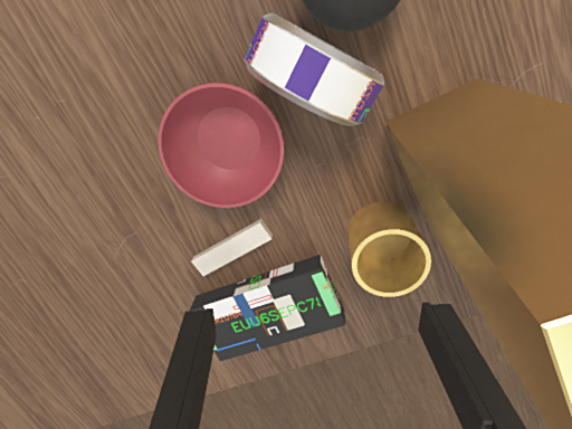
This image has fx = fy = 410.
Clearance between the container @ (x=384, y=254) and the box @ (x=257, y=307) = 27 mm
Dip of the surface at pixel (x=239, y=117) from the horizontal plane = 1°
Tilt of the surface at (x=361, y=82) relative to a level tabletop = 36°
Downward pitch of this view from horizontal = 66°
